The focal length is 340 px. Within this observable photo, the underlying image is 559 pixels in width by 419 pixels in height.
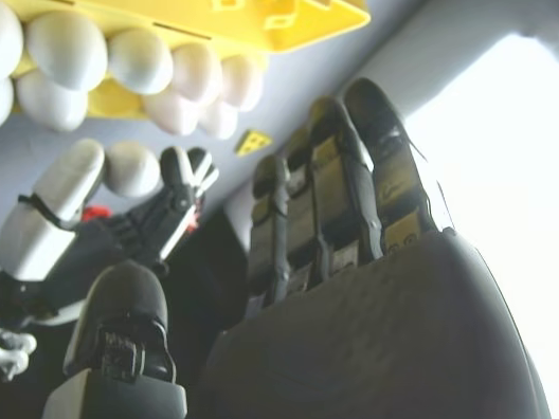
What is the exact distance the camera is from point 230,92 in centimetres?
27.0

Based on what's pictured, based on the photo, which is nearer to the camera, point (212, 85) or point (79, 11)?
point (79, 11)

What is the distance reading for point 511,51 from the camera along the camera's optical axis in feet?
0.988

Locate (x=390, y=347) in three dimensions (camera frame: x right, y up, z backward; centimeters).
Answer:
(1.9, -2.4, -5.9)

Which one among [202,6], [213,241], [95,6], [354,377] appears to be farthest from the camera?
[213,241]

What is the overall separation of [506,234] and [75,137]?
0.417 m

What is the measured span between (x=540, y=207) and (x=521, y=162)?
45 millimetres

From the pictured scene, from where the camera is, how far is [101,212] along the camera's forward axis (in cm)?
44.7

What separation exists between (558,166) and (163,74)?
32.3 centimetres

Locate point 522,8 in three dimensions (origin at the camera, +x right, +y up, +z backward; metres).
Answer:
(0.205, 0.170, -0.293)

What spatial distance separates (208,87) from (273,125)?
21.1 cm

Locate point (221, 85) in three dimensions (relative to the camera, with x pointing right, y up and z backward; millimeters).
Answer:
(-44, 95, -267)

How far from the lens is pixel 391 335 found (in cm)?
6.0

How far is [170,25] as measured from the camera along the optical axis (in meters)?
0.214

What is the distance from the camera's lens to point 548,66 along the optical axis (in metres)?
0.283

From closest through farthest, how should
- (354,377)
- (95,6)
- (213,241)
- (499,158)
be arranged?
(354,377)
(95,6)
(499,158)
(213,241)

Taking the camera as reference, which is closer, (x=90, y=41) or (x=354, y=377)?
(x=354, y=377)

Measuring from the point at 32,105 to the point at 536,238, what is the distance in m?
0.415

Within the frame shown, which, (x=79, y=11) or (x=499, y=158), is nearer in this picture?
(x=79, y=11)

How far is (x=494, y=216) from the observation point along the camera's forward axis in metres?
0.345

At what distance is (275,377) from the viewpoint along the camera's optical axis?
0.232 feet

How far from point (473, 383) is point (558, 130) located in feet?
1.073

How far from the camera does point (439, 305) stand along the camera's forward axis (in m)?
0.058
